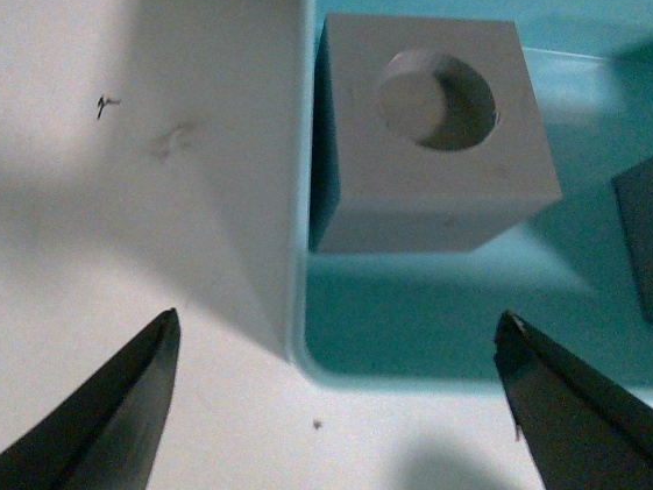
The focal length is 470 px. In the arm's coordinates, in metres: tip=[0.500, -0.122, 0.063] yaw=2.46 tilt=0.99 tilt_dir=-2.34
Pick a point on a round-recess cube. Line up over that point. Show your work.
Round-recess cube: pixel (431, 153)
Spot straight below the gripper: (297, 348)
Offset right in the image ≈ 0.057 m
Offset up in the image ≈ 0.082 m
Image right, in the arm's axes = (cos(yaw), sin(yaw)) = (cos(2.46), sin(2.46)) = (-0.777, 0.630)
Image up, in the arm's axes = (-sin(yaw), cos(yaw)) = (-0.630, -0.777)
Move = offset right × image right + offset up × image up = 0.057 × (-0.777, 0.630) + 0.082 × (-0.630, -0.777) = (-0.096, -0.028) m
New position = tip + move = (0.500, -0.122) + (-0.096, -0.028) = (0.404, -0.150) m
Length of the move = √((-0.096)² + (-0.028)²) = 0.100 m
Lined up already (within 0.02 m)? 0.100 ≥ 0.02, so no
